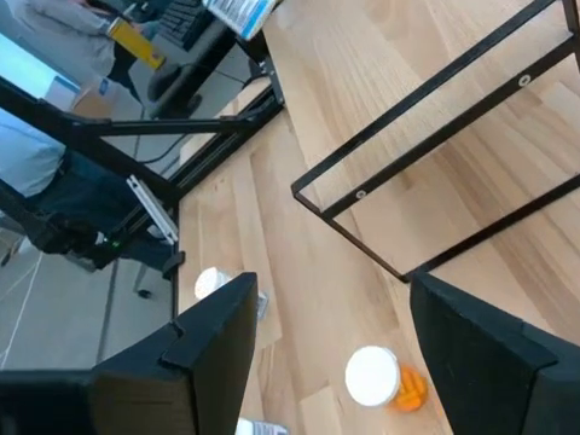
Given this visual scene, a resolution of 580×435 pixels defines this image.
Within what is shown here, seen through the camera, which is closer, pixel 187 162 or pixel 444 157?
pixel 444 157

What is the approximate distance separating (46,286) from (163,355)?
412.4 cm

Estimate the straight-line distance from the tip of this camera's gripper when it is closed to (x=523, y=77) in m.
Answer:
0.220

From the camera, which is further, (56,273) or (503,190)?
(56,273)

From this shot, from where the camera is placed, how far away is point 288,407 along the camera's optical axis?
414 millimetres

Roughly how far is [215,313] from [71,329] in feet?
10.466

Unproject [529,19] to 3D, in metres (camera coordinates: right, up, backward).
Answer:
(0.135, 0.111, -0.216)

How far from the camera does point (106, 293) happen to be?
268.5cm

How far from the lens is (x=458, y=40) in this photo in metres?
0.289

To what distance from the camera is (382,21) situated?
0.370 m

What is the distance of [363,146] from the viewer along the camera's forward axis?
267 mm

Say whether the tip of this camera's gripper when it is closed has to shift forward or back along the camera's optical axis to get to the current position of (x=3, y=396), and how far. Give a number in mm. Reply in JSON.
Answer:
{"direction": "back", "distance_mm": 73}

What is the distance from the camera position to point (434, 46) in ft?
0.999

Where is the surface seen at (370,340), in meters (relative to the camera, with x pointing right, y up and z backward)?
(0.081, -0.123, -0.389)

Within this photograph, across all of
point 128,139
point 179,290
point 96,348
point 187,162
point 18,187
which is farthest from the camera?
point 96,348

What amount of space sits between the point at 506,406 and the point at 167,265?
27.50 inches

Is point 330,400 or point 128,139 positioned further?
point 128,139

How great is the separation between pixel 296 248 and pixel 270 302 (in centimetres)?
7.9

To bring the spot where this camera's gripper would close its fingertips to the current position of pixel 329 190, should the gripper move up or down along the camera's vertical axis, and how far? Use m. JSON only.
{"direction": "up", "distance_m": 0.039}

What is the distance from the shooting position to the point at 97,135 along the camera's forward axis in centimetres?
68.9

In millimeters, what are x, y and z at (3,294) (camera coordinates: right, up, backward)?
(-3081, -827, -4271)

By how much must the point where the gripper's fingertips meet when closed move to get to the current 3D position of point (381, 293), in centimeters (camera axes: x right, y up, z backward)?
(8.2, -6.0, -29.8)

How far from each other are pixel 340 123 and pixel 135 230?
659 millimetres

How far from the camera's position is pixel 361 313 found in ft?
1.345

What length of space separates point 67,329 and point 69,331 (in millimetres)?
54

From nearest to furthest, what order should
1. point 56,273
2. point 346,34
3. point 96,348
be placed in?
1. point 346,34
2. point 96,348
3. point 56,273

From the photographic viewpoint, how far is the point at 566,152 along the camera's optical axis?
346 mm
